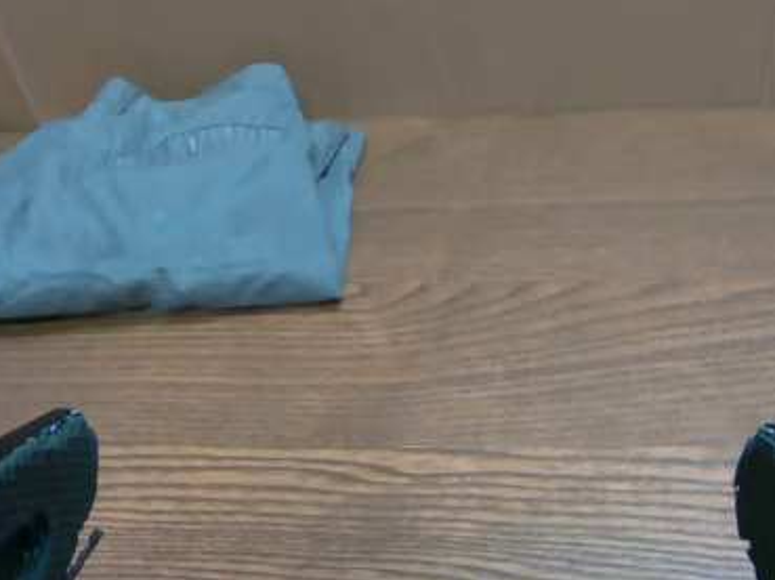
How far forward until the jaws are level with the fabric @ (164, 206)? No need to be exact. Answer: about 32 centimetres
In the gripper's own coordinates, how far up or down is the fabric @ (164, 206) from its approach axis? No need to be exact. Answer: down by 12 centimetres
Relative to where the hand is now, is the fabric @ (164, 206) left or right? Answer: left
